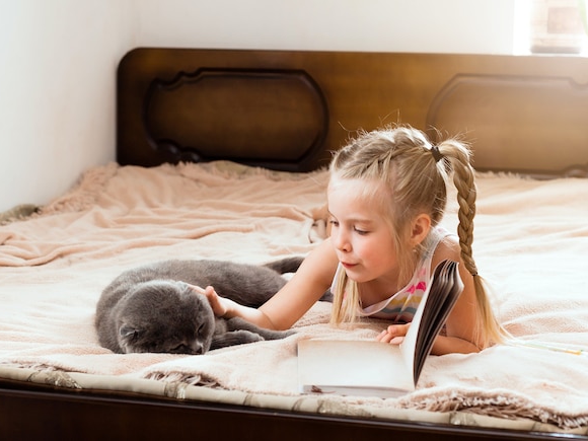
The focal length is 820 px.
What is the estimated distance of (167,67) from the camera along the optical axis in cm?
331

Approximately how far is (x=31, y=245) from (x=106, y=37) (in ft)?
4.16

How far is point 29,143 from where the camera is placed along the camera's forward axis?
8.80ft

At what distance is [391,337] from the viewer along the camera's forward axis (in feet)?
4.67

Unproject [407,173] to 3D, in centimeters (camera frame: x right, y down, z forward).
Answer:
(20, -8, 144)

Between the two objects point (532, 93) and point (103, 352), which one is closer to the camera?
point (103, 352)

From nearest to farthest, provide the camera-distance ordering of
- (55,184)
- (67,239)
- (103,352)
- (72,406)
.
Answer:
(72,406)
(103,352)
(67,239)
(55,184)

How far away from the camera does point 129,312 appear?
142 cm

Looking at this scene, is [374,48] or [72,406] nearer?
[72,406]

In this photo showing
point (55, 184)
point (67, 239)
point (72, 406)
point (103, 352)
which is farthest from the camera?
point (55, 184)

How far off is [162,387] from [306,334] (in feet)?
1.21

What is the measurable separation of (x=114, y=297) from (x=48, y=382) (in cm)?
37

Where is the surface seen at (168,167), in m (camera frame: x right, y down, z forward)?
(-0.49, -0.20, 3.18)

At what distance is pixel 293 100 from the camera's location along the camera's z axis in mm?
3246

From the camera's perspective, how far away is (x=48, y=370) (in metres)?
1.25

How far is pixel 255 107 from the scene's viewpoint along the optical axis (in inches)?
129

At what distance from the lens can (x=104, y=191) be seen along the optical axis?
2.91 meters

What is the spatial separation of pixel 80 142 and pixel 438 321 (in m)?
2.14

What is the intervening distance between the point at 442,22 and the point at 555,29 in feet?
1.39

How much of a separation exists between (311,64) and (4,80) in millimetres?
1206

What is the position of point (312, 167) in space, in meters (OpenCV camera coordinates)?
(0.07, -0.21, 3.26)

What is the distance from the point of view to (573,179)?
9.54ft

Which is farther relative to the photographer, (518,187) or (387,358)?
(518,187)
